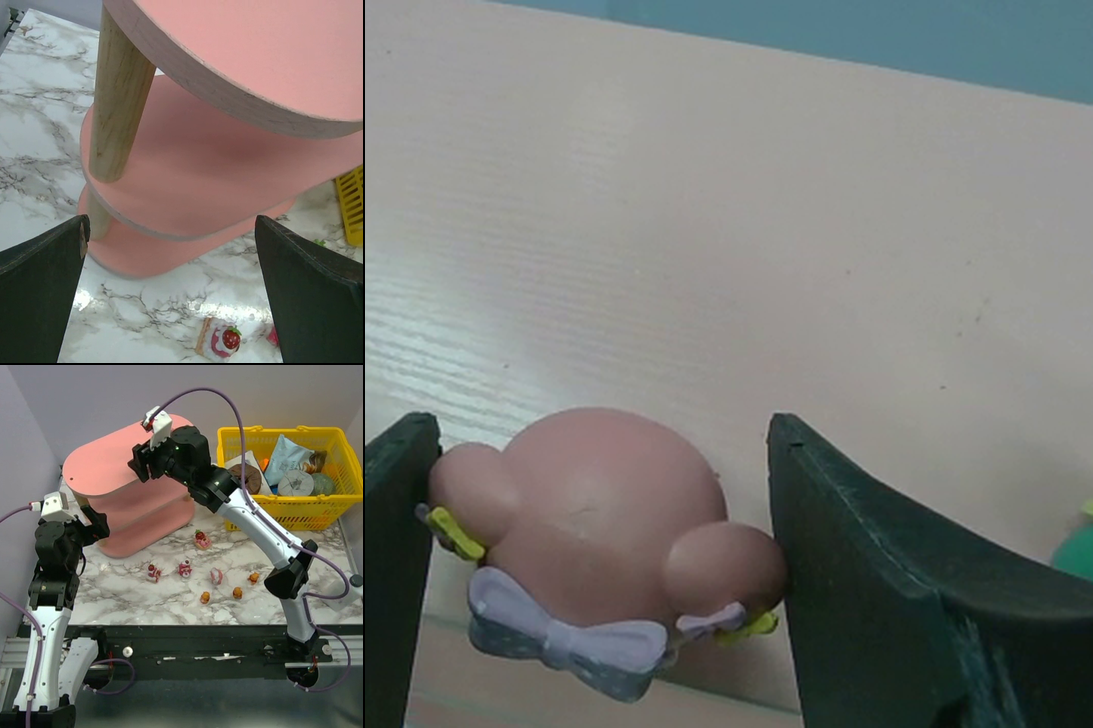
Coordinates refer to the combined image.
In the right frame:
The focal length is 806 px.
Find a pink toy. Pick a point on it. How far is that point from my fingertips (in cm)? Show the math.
Where the fingertips would meet: at (605, 433), depth ≈ 14.9 cm
Pink toy: at (593, 518), depth ≈ 11.9 cm
Ahead = object depth − fingertip depth = 11.9 − 14.9 = -3.0 cm
Right of the fingertips ≈ -0.1 cm
Down from the fingertips ≈ 0.9 cm
Distance = √(ahead² + right² + down²) = √((-3.0)² + (-0.1)² + 0.9²) = 3.1 cm
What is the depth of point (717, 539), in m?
0.122
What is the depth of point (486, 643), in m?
0.123
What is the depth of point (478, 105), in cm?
23.2
